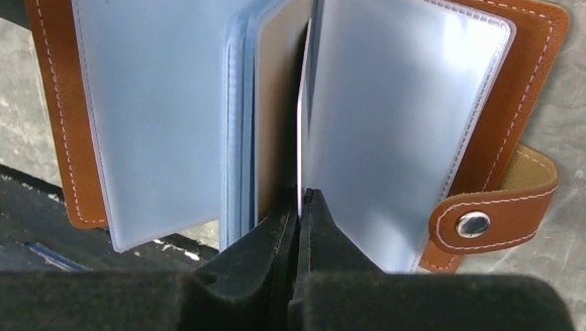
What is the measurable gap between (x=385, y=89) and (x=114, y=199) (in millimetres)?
93

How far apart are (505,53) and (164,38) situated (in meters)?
0.09

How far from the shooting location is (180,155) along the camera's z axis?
142mm

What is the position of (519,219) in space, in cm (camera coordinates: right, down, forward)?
(6.5, 1.6, 12.3)

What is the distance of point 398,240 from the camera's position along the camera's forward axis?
0.494 ft

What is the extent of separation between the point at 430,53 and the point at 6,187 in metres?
0.33

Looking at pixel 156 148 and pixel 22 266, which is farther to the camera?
pixel 22 266

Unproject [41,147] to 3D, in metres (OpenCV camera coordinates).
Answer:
(-0.158, -0.011, 0.284)

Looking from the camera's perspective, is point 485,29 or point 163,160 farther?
point 163,160

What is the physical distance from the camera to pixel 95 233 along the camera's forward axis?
299 millimetres

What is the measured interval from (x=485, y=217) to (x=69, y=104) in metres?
0.13

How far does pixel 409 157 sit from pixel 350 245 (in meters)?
0.05

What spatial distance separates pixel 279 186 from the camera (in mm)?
129

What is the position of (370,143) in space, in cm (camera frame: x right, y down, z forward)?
(2.5, -0.7, 13.9)

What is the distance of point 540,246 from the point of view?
0.480ft

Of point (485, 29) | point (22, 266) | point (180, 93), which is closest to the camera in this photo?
point (485, 29)

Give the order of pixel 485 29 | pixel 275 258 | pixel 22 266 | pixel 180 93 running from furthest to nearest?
1. pixel 22 266
2. pixel 180 93
3. pixel 485 29
4. pixel 275 258

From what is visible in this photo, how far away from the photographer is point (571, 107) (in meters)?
0.12

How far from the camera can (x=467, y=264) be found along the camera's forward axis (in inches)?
6.51

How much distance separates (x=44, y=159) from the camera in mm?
290

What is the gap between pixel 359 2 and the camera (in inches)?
4.92

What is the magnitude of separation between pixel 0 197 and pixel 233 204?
1.034ft

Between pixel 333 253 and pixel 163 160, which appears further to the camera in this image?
pixel 163 160
